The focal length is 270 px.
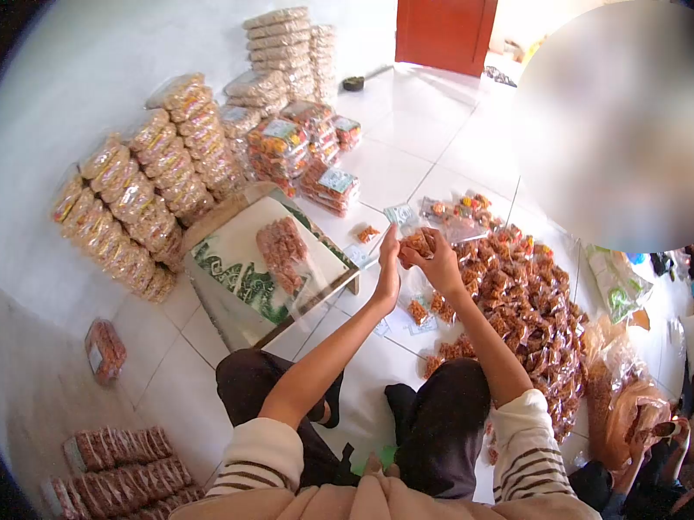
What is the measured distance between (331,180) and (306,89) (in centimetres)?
49.7

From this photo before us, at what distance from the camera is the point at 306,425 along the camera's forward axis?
41.1cm

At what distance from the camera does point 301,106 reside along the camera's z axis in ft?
3.130

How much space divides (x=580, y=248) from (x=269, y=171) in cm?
138.7

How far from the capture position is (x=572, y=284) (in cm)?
79.1

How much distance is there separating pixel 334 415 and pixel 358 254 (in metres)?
0.512

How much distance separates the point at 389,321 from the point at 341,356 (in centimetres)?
44.3

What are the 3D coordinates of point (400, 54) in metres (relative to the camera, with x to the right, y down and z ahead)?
(0.334, -1.397, 1.368)

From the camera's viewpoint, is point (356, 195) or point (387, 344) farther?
point (356, 195)

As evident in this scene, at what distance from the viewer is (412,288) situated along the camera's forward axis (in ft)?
2.718

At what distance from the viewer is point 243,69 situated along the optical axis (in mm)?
921

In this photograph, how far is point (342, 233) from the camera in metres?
0.953

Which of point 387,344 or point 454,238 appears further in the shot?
point 454,238

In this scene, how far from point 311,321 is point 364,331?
268mm

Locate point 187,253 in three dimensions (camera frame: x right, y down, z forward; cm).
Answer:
(-49.3, -2.3, 71.6)

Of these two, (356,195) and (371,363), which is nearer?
(371,363)

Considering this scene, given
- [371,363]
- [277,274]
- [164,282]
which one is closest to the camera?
[277,274]

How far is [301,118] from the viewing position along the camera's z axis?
899 millimetres

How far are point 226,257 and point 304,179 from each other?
389mm

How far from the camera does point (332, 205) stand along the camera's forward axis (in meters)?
0.952

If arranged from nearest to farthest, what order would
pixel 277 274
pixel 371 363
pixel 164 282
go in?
pixel 277 274, pixel 371 363, pixel 164 282

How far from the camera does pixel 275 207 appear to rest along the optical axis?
0.754m

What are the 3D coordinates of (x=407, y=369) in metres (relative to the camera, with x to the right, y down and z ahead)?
(0.168, 0.309, 0.695)
